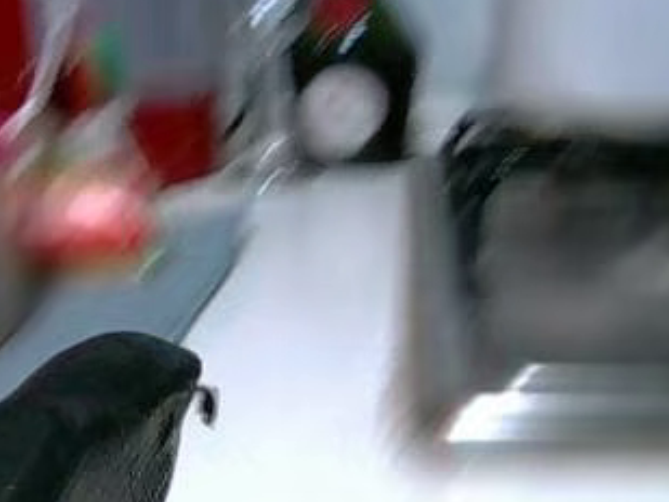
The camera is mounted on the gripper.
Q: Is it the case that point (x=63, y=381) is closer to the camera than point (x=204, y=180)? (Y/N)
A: Y
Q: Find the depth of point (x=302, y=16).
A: 585 mm
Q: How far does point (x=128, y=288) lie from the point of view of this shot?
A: 334 mm
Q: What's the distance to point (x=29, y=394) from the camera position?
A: 80 mm
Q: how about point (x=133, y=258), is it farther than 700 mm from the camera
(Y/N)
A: N
